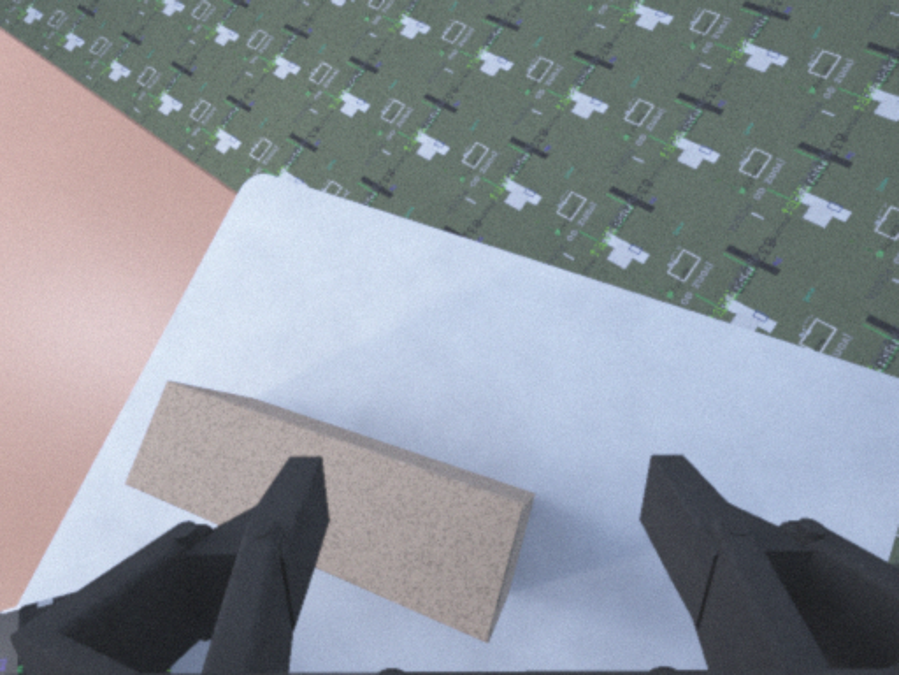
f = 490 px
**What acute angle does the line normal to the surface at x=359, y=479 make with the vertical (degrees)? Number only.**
0

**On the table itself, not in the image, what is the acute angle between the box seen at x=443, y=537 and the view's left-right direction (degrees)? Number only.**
18

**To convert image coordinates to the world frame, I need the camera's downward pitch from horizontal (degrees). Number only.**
71

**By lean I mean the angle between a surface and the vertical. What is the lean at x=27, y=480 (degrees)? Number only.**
90

